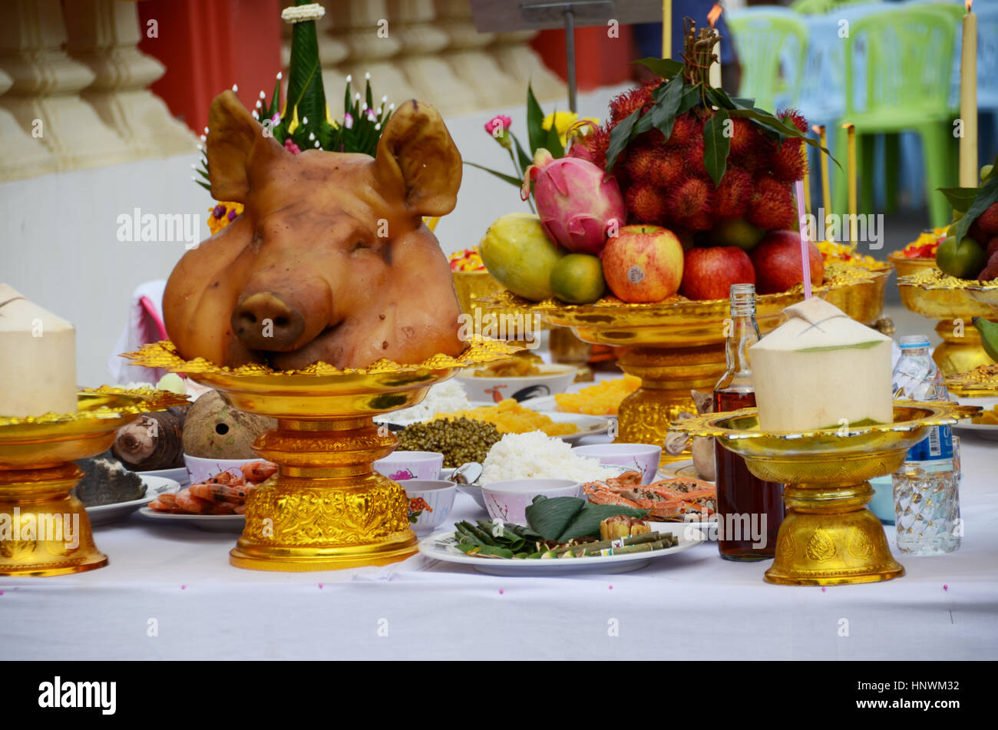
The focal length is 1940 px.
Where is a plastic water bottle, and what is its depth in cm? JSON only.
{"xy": [925, 463], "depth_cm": 158.5}
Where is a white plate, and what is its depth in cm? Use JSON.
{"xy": [553, 566], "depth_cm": 154.3}
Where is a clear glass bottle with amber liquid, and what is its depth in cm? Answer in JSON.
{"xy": [731, 472], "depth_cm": 158.5}
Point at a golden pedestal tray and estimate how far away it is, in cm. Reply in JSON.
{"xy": [322, 455], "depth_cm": 163.7}
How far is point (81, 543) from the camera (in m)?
1.65
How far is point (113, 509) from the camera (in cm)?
180.3
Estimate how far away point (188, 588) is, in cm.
156.4
